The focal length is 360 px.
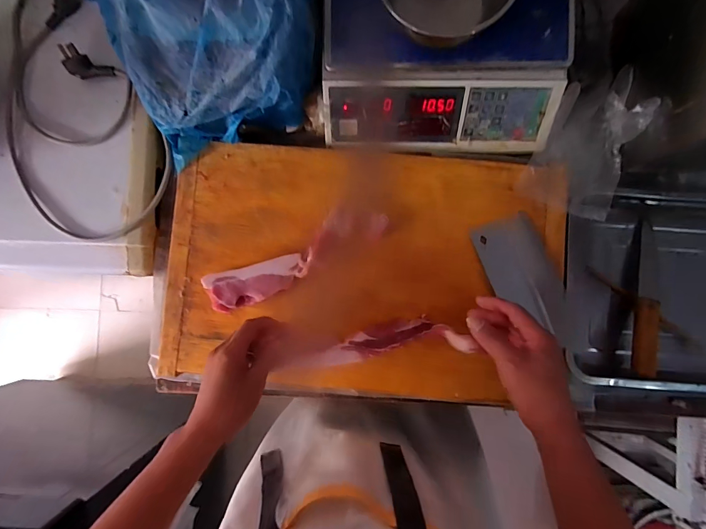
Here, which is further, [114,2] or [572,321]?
[572,321]

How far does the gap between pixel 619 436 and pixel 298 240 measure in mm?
1503

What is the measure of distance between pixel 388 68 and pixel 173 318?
47.4 cm

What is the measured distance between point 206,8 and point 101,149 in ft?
0.955

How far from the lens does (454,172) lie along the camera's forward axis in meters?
0.533

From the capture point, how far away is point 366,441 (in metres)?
0.527

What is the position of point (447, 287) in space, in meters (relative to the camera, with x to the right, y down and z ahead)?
(0.136, 0.033, 0.519)

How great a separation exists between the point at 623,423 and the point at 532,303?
1281 millimetres

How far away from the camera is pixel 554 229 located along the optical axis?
1.739 ft

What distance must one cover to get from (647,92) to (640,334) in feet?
1.115

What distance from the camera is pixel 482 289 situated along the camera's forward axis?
518 mm

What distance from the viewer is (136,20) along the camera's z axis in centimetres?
44.2

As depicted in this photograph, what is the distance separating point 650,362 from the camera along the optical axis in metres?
0.498

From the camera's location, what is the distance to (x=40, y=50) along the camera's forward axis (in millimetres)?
568

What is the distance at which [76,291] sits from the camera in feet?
5.454

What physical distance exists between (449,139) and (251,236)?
0.333 m

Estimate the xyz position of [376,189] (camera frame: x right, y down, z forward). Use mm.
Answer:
(34, -109, 523)

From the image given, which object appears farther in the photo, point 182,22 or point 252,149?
point 252,149

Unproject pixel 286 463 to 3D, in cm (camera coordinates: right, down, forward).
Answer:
(-10.0, 29.9, 53.8)

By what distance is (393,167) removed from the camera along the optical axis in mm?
519

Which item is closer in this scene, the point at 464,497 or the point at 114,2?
the point at 114,2
